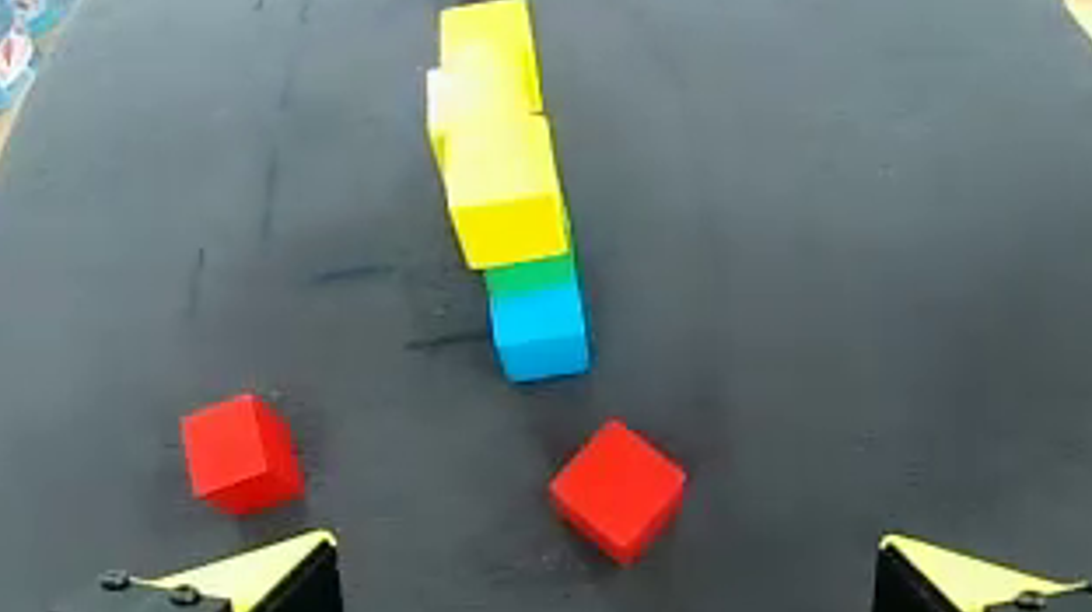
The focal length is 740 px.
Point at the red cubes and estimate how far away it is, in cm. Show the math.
Position in the image: (621, 484)
Opposite edges: (582, 537), (656, 444)
Size in the image = √((656 − 582)² + (537 − 444)²) = 119 px
Physical size ≈ 3.6 cm
Distance = focal length × physical size / size in the image = 740 × 3.6 / 119 = 22.4 cm
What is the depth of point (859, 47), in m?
0.357
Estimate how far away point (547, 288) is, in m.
0.245
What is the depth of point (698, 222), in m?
0.300
